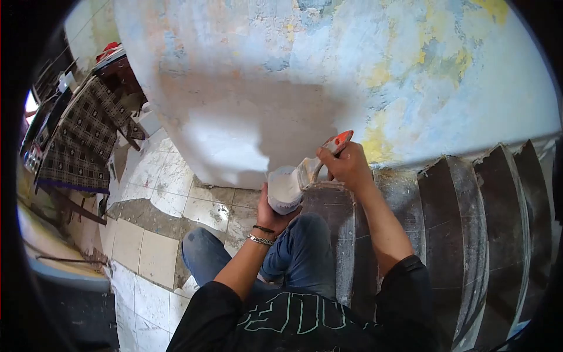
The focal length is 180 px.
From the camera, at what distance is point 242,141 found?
24.58 inches

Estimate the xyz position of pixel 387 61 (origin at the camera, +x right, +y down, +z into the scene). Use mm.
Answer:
(211, -255, 292)

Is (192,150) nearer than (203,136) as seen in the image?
No

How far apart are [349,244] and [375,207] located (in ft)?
1.647

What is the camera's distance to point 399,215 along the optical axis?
0.592m

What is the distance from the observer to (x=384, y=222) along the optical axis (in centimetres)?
29.5

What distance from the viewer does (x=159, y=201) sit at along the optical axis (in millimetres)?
949

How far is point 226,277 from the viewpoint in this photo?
0.338 m

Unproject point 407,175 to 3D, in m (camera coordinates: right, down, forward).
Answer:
(0.517, -0.010, 0.684)

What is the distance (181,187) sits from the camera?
3.316ft

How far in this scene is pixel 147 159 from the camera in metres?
1.087

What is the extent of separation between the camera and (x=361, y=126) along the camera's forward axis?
0.488m

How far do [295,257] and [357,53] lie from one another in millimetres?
581

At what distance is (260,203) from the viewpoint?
1.425 ft

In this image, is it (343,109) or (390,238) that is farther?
(343,109)

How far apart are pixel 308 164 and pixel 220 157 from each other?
51.9cm

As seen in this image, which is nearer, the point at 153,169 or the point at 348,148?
the point at 348,148

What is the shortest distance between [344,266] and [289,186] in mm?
493

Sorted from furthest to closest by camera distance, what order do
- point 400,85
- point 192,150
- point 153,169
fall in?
point 153,169 > point 192,150 > point 400,85

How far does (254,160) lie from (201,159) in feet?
0.898

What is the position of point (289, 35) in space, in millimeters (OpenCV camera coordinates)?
(-2, -280, 276)

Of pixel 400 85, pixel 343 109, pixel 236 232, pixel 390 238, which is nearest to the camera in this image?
pixel 390 238

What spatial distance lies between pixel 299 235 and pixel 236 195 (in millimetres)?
603
